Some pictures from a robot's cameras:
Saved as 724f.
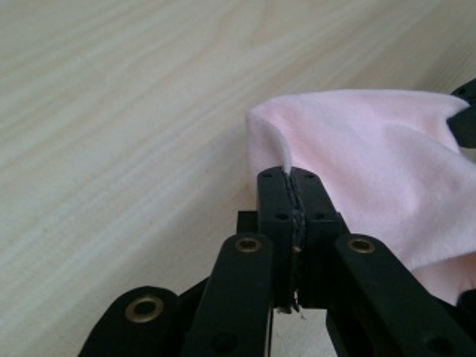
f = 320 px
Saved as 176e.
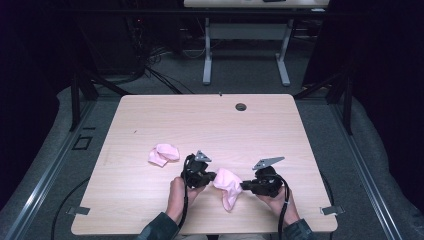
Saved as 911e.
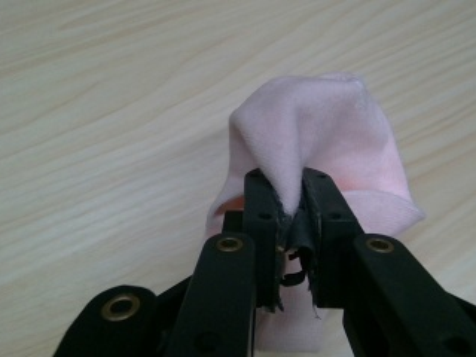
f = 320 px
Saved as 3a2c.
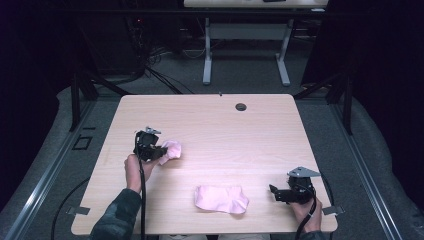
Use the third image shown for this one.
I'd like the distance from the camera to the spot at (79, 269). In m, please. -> About 0.148 m.
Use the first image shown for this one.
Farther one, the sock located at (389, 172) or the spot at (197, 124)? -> The spot at (197, 124).
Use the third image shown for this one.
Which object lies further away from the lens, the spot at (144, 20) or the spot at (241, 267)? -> The spot at (144, 20).
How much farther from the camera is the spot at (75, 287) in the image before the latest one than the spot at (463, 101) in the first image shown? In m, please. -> 0.023 m.
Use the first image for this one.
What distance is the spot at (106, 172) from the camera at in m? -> About 0.143 m.
